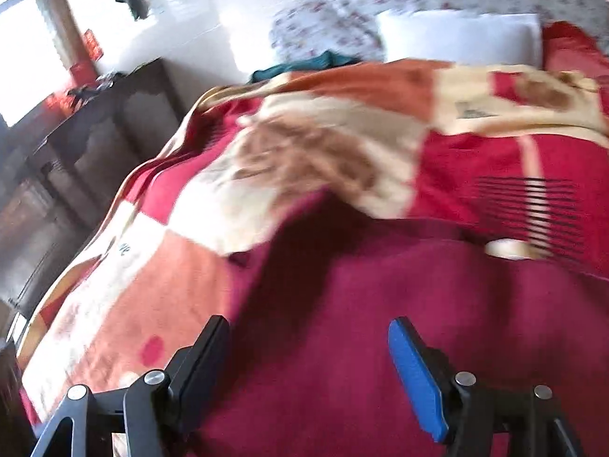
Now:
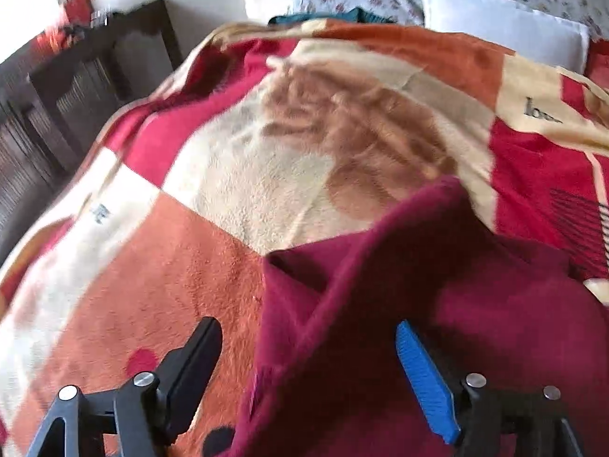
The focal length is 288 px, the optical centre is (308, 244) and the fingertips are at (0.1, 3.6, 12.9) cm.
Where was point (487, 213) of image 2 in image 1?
[394, 208]
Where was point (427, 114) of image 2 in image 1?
[357, 141]
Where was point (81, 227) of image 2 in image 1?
[109, 260]
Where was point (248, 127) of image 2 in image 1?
[224, 174]
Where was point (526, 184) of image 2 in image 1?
[452, 179]
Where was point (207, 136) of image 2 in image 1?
[197, 183]
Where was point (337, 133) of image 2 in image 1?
[286, 169]
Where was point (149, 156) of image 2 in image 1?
[157, 203]
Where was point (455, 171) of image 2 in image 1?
[376, 182]
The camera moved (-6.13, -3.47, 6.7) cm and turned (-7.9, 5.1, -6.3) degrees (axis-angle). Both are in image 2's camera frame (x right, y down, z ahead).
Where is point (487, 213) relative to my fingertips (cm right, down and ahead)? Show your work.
Same point in image 1: (394, 208)
Lens distortion: too large to triangulate
Depth ≈ 17.1 cm
Right of the camera ≈ 12.4 cm
Down from the camera ≈ -2.2 cm
From the fingertips = (right, down, depth) - fingertips = (12.4, -2.2, 17.1) - (0.1, 3.6, 12.9) = (12.3, -5.8, 4.2) cm
Between the fingers? no
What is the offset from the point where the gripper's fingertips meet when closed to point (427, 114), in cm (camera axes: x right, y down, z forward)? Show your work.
Same point in image 1: (357, 141)
Lens distortion: too large to triangulate
Depth ≈ 21.9 cm
Right of the camera ≈ 10.5 cm
Down from the camera ≈ -11.4 cm
From the fingertips = (right, down, depth) - fingertips = (10.5, -11.4, 21.9) - (0.1, 3.6, 12.9) = (10.4, -15.0, 9.0) cm
Between the fingers? no
